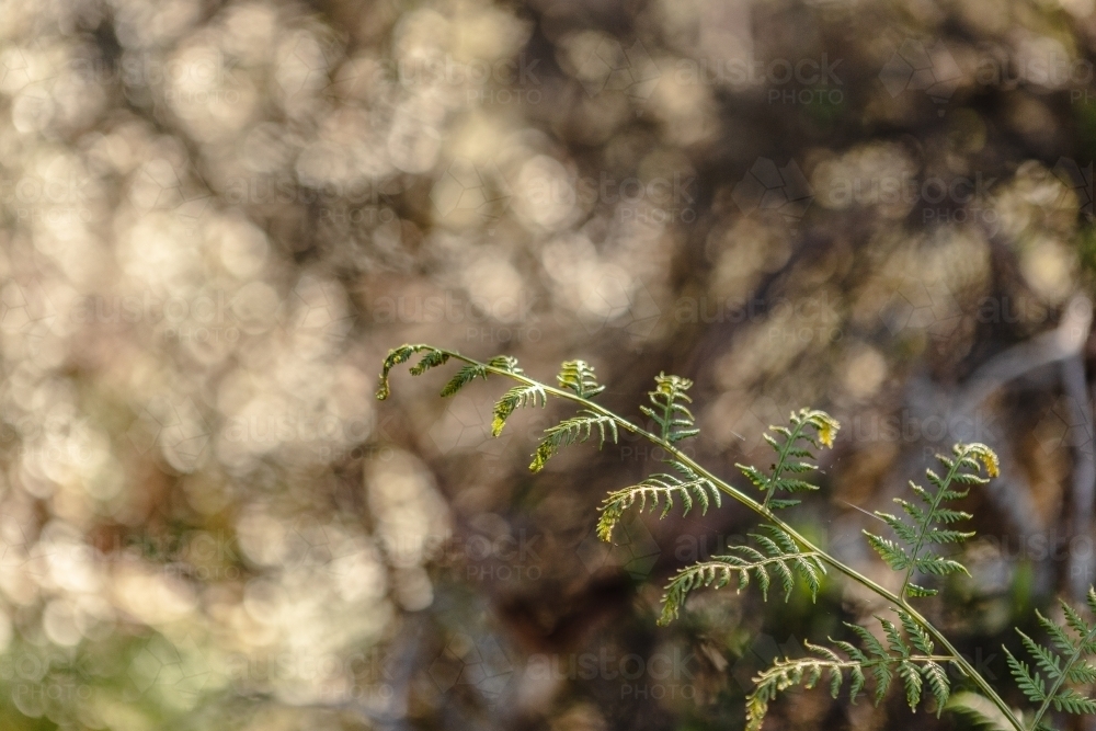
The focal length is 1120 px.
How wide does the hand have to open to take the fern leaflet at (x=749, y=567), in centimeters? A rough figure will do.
roughly 2 centimeters
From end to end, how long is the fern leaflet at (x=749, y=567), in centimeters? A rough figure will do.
Approximately 6 centimeters.
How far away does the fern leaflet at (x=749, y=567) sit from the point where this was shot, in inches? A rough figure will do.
Somewhere near 16 inches.
